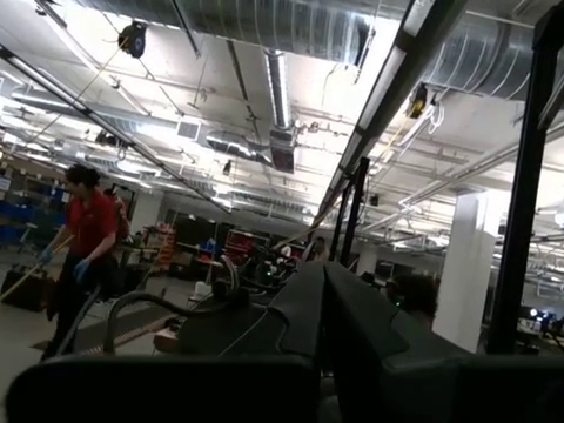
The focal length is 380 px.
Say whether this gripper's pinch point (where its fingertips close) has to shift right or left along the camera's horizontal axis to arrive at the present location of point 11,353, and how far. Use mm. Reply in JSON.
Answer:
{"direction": "left", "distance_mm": 2341}

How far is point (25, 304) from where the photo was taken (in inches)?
185.03

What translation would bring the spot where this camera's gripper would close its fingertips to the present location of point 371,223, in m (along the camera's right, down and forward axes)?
(1.366, 0.169, 5.683)

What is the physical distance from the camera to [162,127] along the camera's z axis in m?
5.327

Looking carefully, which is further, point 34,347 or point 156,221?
point 156,221

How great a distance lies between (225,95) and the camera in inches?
175.07

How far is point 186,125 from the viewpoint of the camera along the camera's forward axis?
5381 mm

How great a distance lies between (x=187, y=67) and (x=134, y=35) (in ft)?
2.095

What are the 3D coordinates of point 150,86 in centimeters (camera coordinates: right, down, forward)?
(-158.0, -151.3, 464.7)

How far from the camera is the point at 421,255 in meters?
5.697

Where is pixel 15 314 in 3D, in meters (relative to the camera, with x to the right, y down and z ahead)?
(-2.984, 1.155, 4.314)

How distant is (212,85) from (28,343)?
3163mm

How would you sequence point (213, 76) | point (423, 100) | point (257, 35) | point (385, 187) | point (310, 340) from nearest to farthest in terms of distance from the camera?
point (310, 340) < point (257, 35) < point (423, 100) < point (213, 76) < point (385, 187)

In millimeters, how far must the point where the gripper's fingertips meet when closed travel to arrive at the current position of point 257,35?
2576

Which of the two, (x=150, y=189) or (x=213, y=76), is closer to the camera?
(x=213, y=76)

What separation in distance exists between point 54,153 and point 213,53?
3.637 m

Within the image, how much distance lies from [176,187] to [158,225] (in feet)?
2.143

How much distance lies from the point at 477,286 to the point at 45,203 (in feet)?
19.634

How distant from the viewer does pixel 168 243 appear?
585.0 centimetres

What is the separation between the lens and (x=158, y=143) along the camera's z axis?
594.6 centimetres

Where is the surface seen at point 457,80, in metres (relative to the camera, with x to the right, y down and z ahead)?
(1.101, -0.821, 2.342)

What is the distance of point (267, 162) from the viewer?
218.99 inches

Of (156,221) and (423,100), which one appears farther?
(156,221)

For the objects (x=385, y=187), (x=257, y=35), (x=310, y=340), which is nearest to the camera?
(x=310, y=340)

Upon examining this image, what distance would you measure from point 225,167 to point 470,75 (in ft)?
13.635

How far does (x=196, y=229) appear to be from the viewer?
232.76 inches

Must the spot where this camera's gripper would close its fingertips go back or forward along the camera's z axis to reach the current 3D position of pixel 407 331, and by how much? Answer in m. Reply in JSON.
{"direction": "back", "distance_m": 0.044}
